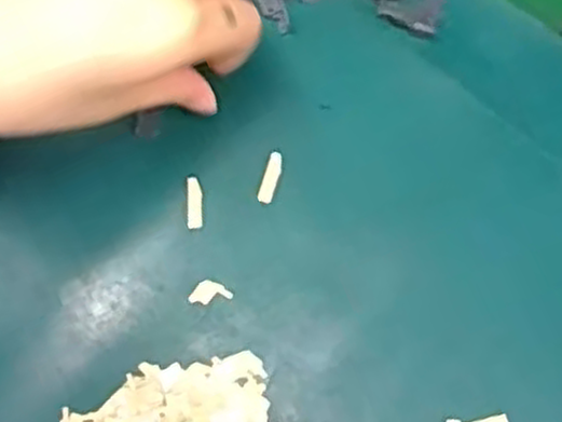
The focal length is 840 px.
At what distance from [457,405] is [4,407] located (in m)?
0.185

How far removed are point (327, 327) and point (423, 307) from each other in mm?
41

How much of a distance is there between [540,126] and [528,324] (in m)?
0.085

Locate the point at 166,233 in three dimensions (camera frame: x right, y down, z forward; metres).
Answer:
(-0.049, 0.010, 0.356)

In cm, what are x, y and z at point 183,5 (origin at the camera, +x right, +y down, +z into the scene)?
(-3.1, -6.6, 26.8)

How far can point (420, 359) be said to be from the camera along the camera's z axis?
353mm

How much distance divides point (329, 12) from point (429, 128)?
2.68 inches

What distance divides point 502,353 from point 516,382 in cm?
1.2

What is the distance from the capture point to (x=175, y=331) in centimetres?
34.9

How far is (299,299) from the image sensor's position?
0.356 metres

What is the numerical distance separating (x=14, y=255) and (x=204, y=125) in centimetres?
10.0

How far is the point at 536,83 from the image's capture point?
1.244 feet

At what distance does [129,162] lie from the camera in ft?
1.191

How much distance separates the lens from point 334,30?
0.377 metres

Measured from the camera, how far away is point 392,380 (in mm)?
352

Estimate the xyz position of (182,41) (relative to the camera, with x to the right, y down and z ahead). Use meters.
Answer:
(-0.032, -0.055, 0.270)

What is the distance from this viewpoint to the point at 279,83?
1.228 feet

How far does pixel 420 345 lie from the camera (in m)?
0.354
